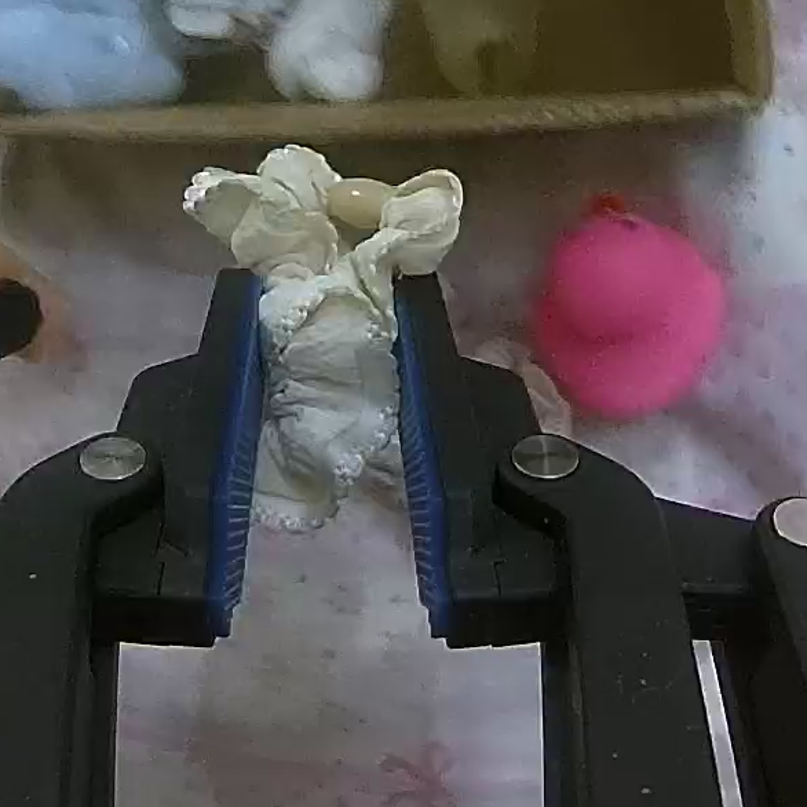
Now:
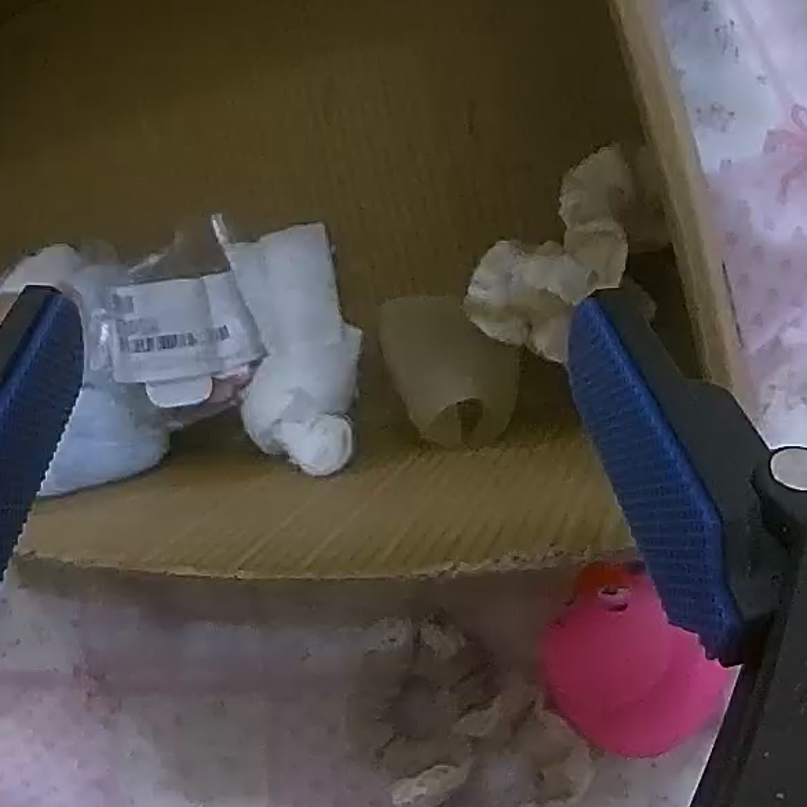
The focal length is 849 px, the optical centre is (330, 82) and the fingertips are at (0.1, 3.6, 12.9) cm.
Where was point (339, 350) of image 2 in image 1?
[373, 8]
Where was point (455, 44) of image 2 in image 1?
out of view
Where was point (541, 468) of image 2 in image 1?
[563, 97]
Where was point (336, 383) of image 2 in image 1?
[368, 29]
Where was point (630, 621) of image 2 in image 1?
[635, 246]
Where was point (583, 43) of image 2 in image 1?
out of view
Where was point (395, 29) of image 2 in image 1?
out of view
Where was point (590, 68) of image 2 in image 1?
out of view
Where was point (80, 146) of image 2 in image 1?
out of view
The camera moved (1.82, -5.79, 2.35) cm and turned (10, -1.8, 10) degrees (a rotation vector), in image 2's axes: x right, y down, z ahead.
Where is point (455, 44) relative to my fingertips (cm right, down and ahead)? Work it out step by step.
Match in image 1: out of view, so can't triangulate
Estimated depth ≈ 24.3 cm
Right of the camera = (x − centre x) × depth / focal length = (455 − 330) × 24.3 / 849 = 3.6 cm
Down from the camera = (y − centre y) × depth / focal length = (44 − 82) × 24.3 / 849 = -1.1 cm
From the fingertips = (right, down, depth) − fingertips = (3.6, -1.1, 24.3) − (0.1, 3.6, 12.9) = (3.5, -4.7, 11.4) cm
Is that point where the fingertips would close? no
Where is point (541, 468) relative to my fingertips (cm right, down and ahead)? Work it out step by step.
Match in image 1: (563, 97)
Lens distortion: too large to triangulate
Estimated depth ≈ 17.0 cm
Right of the camera ≈ 4.7 cm
Down from the camera ≈ 8.6 cm
From the fingertips = (right, down, depth) − fingertips = (4.7, 8.6, 17.0) − (0.1, 3.6, 12.9) = (4.6, 5.0, 4.1) cm
Is that point where the fingertips would close? no
